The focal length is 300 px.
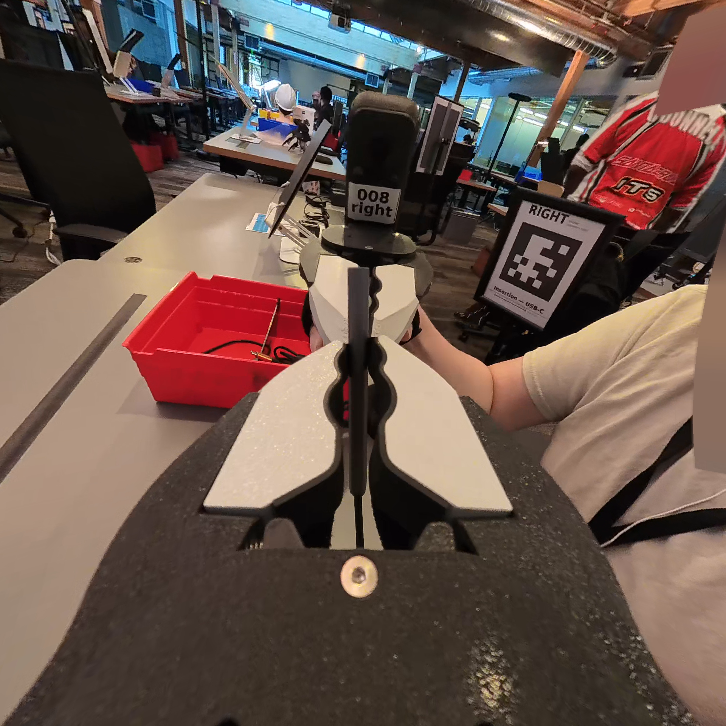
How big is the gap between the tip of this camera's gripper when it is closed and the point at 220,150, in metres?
1.91

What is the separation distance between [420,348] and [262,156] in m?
1.75

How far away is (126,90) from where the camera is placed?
3221 mm

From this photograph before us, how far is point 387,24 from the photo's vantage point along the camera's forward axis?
4833 millimetres

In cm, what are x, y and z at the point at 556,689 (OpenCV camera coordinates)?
(2.5, 4.2, 3.9)

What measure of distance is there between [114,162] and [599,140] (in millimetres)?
1970

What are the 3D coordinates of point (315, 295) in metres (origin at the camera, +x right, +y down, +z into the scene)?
(-0.027, -0.038, 0.172)

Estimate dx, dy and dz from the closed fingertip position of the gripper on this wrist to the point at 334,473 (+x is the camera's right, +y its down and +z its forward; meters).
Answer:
(-0.006, 0.034, -0.074)

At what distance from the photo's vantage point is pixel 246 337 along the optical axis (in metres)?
0.56

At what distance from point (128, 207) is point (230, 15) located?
20.724 ft

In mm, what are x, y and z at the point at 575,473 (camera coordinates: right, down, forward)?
(245, 128, 351)

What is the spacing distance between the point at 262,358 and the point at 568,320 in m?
1.45

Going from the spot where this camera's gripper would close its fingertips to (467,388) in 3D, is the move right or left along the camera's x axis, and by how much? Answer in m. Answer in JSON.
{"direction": "right", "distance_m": 0.140}

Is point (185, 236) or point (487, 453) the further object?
point (185, 236)

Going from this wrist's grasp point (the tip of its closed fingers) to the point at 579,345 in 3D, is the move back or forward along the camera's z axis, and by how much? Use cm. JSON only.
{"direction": "forward", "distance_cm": 24.1}

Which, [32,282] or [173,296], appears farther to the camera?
[32,282]

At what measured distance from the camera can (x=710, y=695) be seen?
22.4 centimetres

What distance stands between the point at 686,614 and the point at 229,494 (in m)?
0.38

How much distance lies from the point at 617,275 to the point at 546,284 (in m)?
0.78

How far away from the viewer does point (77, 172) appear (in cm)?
102.5

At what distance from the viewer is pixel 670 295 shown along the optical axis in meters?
0.35

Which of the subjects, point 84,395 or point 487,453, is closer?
point 487,453

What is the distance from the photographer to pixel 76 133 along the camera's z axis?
102.6cm

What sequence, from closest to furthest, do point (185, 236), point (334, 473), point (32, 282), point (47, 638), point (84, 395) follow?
point (334, 473)
point (47, 638)
point (84, 395)
point (185, 236)
point (32, 282)

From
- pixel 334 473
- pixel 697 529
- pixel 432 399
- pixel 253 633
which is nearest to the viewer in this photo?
pixel 253 633

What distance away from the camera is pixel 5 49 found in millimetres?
2536

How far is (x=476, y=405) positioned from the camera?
0.09 metres
